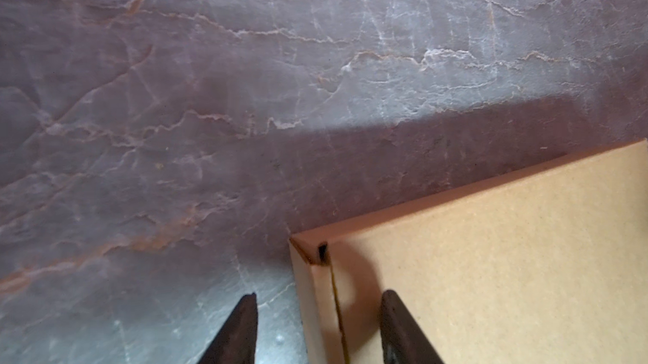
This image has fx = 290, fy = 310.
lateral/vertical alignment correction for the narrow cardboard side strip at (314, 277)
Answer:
0 millimeters left and 8 millimeters up
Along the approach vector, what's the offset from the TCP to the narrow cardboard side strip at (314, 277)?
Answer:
about 6 millimeters
